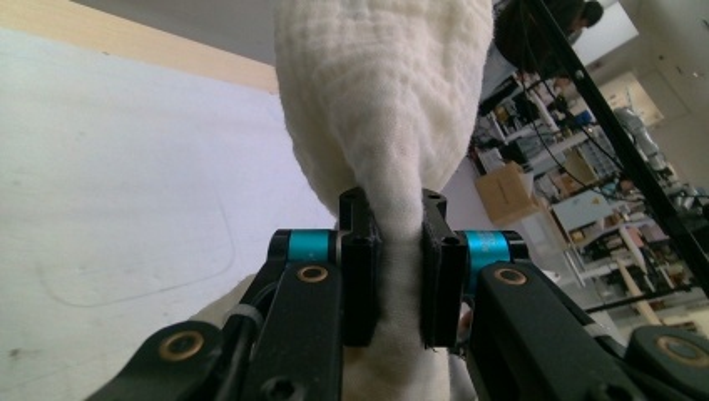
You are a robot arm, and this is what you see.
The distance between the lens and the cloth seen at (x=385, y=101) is 0.09 meters.
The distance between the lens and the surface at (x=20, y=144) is 0.25 meters.
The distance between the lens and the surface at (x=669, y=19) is 4.21 meters.
